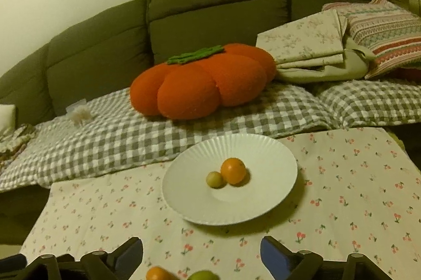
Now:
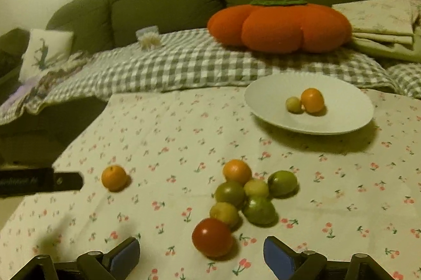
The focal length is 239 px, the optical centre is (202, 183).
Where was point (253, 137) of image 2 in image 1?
[176, 228]
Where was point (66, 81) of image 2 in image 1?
[13, 164]
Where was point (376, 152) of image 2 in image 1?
[304, 217]
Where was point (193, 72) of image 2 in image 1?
[119, 153]
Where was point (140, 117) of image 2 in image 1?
[78, 211]
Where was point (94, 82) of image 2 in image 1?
[35, 170]
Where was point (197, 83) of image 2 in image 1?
[125, 165]
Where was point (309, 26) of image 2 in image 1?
[224, 81]
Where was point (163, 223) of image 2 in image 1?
out of view
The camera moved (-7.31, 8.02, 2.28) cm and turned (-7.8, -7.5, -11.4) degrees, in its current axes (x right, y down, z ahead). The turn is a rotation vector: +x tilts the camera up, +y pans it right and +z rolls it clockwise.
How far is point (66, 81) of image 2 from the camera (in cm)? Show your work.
Match in image 1: (13, 164)
Lens distortion: too large to triangulate
Estimated depth ≈ 71.3 cm
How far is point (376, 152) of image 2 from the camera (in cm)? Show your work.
Match in image 1: (304, 217)
Lens distortion: too large to triangulate
Estimated depth ≈ 26.6 cm
